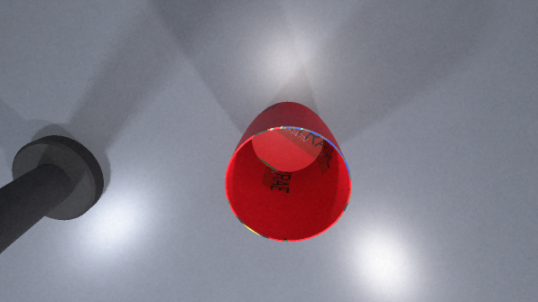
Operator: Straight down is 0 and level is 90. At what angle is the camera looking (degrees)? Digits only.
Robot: 19
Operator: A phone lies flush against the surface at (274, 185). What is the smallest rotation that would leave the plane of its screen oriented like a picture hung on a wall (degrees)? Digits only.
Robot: 5
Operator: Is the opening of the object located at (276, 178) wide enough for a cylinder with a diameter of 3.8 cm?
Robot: Yes
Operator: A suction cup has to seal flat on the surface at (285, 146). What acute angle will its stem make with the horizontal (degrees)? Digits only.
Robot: 90
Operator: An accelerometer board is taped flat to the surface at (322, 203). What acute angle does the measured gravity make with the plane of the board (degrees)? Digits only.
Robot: 1
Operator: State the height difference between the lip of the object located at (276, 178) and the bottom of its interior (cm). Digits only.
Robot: 11.0
